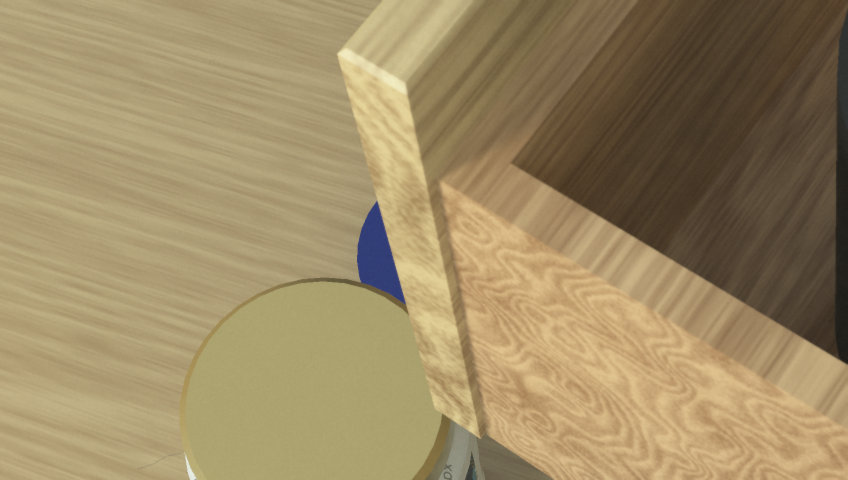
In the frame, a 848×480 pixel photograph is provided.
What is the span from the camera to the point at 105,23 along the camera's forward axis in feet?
2.018

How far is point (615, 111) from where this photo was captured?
27.8 cm

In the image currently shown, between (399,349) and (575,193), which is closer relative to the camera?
(575,193)

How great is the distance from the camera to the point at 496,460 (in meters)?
0.529

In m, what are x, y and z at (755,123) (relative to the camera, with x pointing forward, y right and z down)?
(0.374, 0.074, -0.026)

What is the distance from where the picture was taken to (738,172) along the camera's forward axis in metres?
0.370

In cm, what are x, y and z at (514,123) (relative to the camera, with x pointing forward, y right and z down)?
(24.9, 1.4, -1.7)

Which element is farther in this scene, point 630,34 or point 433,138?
point 630,34

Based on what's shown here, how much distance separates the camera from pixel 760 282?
1.176 ft

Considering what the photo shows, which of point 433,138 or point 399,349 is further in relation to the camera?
point 399,349

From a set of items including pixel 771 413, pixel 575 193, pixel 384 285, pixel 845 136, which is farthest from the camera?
pixel 384 285

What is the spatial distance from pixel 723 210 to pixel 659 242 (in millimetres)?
20

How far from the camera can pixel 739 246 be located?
0.362 metres

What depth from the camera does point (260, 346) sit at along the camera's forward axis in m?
0.414

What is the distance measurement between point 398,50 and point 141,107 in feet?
1.269

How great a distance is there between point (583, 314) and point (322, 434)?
16.0 centimetres

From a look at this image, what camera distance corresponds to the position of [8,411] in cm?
55.2

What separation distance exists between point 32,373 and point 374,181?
0.327 meters

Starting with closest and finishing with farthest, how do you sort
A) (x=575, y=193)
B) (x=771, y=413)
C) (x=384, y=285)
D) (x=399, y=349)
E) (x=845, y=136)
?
(x=771, y=413) < (x=845, y=136) < (x=575, y=193) < (x=399, y=349) < (x=384, y=285)

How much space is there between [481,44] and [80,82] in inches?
15.54

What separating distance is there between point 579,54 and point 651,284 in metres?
0.039

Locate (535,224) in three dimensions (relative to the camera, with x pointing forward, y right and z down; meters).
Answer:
(0.242, 0.016, -0.002)

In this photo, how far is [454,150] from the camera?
0.813 ft
